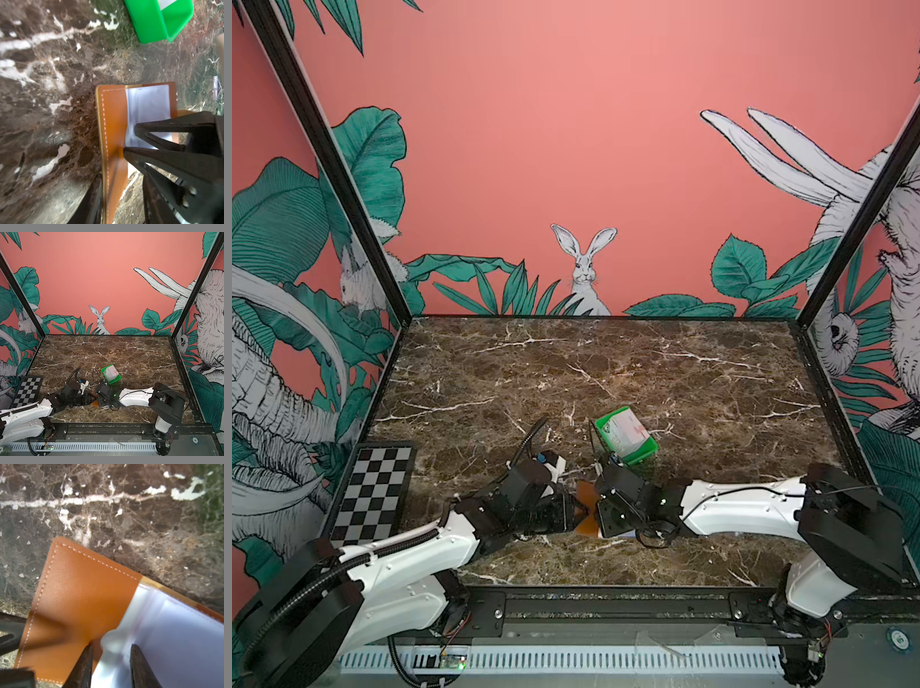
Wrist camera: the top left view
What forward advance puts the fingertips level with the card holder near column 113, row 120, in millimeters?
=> approximately 33 mm
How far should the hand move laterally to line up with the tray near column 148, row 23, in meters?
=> 0.031 m right
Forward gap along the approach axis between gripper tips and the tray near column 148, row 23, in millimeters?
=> approximately 100 mm
